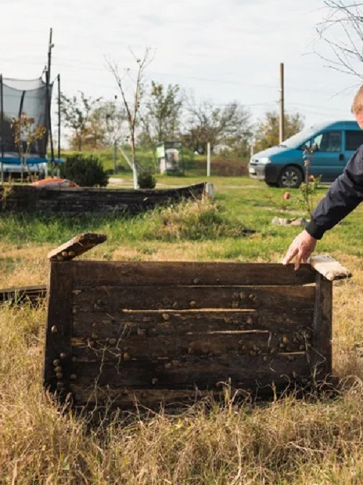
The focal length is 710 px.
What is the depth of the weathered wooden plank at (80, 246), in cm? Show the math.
Edge pixels: (51, 260), (99, 233)
Real size ≈ 25.7 cm
Size in pixels = √((99 - 51)² + (260 - 233)²) = 55 px
Distance from the camera = focal length × real size / size in pixels = 710 × 25.7 / 55 = 331.8 cm
